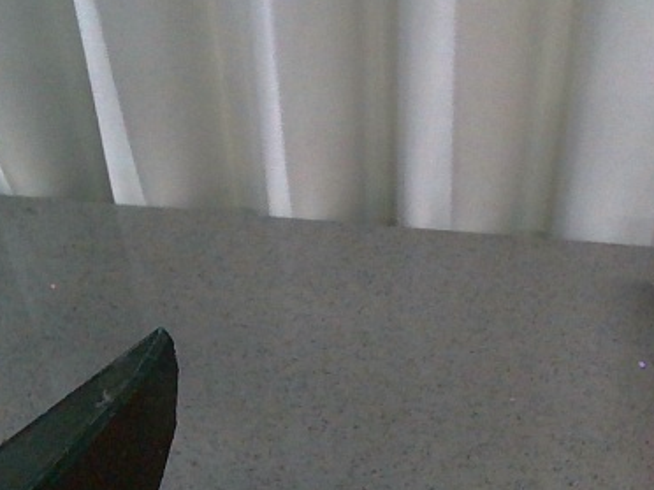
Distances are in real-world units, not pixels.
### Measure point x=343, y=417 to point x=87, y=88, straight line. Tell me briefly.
431 mm or so.

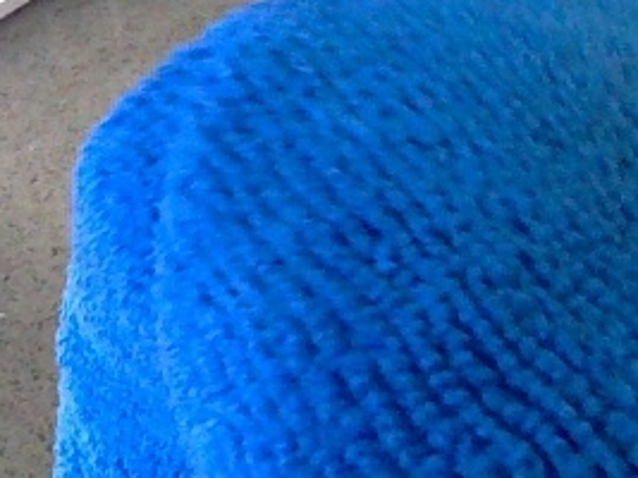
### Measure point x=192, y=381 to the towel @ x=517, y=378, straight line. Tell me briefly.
21 mm or so.

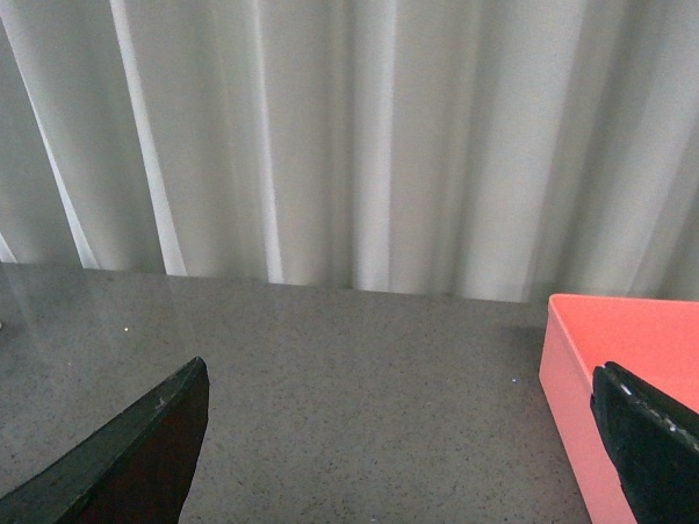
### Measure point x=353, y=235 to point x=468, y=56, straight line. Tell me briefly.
274 mm or so.

